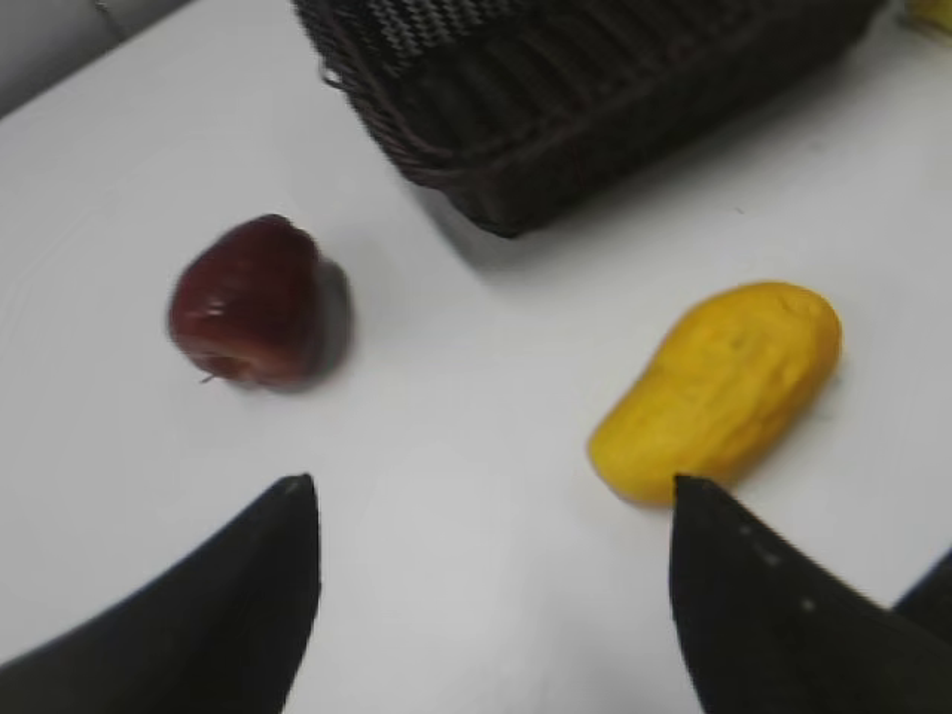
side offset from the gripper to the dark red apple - 0.10 metres to the left
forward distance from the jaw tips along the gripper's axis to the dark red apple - 0.21 metres
